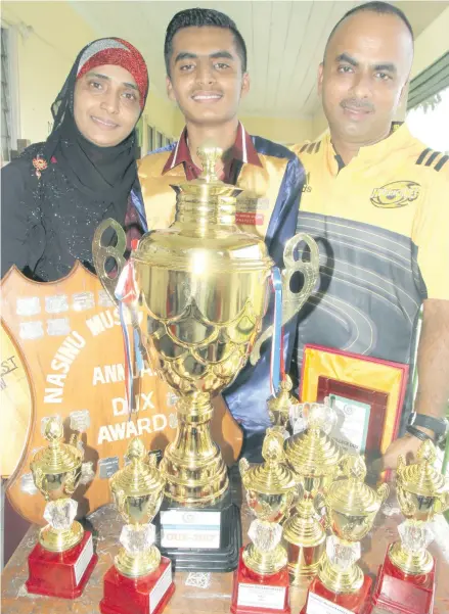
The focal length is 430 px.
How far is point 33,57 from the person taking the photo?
1196 millimetres

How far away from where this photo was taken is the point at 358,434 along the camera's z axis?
104 centimetres

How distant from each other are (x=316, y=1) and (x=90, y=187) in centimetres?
74

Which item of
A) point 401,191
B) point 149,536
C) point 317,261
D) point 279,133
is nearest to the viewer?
point 149,536

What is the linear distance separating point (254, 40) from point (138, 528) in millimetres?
1209

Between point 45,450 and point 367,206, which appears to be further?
point 367,206

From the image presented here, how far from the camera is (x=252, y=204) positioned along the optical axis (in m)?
1.08

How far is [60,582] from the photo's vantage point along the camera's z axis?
2.28ft

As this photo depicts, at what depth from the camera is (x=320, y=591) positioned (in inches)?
25.8

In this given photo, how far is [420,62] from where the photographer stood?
1.04 metres

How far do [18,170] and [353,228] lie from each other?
0.81 meters

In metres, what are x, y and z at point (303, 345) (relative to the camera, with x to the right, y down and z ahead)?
(0.21, 0.11, 1.16)

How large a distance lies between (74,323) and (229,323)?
341 millimetres

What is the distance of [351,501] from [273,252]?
616 millimetres

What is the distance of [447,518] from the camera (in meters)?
1.33

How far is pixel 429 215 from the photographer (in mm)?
979

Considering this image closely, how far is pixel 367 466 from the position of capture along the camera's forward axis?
1.02 meters

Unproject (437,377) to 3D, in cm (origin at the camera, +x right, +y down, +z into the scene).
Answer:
(53, 17, 106)

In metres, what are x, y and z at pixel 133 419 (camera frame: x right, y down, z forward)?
(-0.19, 0.24, 0.91)

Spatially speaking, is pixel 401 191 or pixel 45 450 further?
pixel 401 191

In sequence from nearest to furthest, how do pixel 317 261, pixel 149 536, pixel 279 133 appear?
pixel 149 536 → pixel 317 261 → pixel 279 133

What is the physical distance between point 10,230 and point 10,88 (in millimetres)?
476

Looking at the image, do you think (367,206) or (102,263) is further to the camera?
(367,206)
